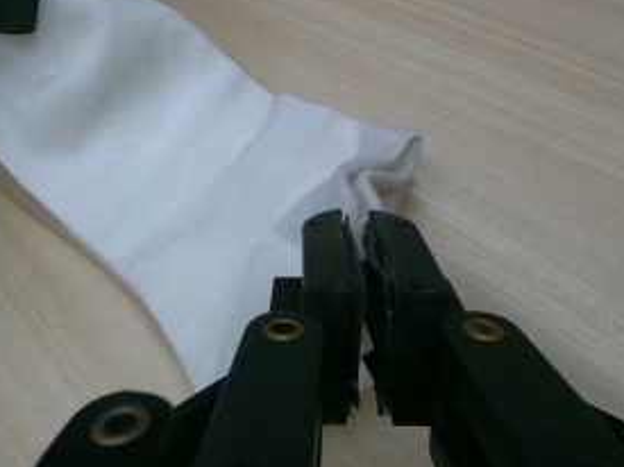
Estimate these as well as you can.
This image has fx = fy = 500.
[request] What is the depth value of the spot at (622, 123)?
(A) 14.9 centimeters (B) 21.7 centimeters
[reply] (A) 14.9 centimeters
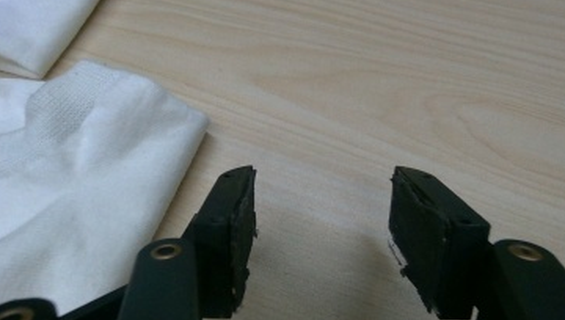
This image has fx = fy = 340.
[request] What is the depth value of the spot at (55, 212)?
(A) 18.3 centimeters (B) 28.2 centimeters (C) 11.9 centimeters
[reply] (C) 11.9 centimeters
